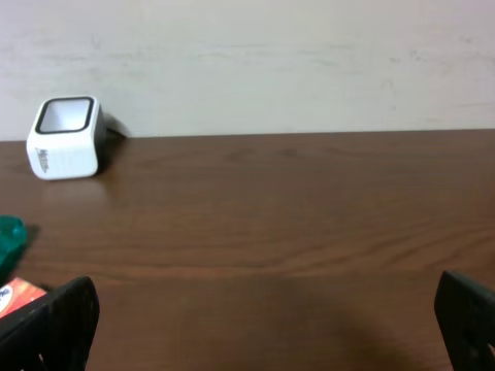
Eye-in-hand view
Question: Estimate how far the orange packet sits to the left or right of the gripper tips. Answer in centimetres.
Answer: left 19 centimeters

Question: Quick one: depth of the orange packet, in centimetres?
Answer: 26 centimeters

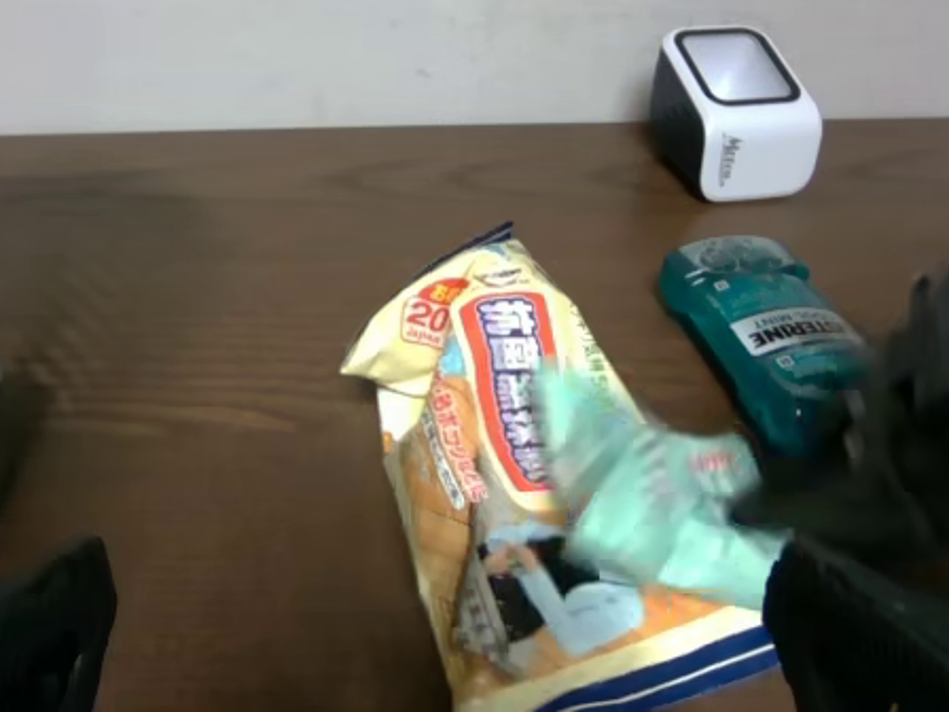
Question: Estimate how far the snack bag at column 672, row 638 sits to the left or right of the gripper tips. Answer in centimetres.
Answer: right 7 centimeters

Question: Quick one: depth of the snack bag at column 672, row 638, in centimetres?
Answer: 21 centimeters

